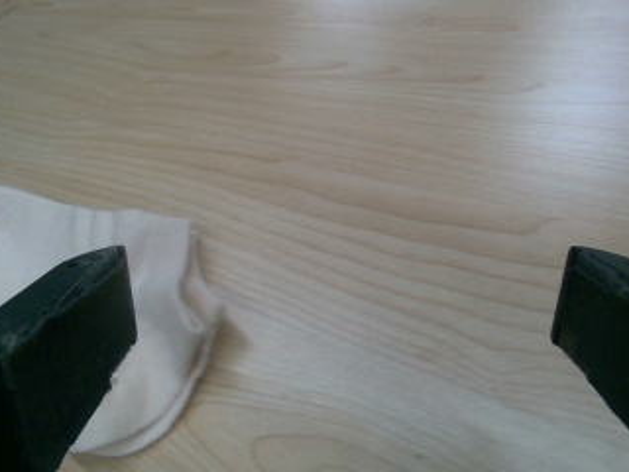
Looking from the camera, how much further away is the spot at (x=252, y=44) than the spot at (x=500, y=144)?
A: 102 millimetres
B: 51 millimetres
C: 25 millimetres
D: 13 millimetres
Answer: A: 102 millimetres
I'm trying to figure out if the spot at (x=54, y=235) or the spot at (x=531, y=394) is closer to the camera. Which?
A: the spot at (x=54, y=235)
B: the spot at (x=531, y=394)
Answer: B: the spot at (x=531, y=394)
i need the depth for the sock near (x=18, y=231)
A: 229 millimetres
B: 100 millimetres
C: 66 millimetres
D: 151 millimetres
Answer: A: 229 millimetres
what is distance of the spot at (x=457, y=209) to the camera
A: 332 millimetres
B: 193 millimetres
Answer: B: 193 millimetres
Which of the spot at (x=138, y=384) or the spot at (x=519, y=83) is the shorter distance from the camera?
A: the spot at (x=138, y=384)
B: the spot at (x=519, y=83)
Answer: A: the spot at (x=138, y=384)
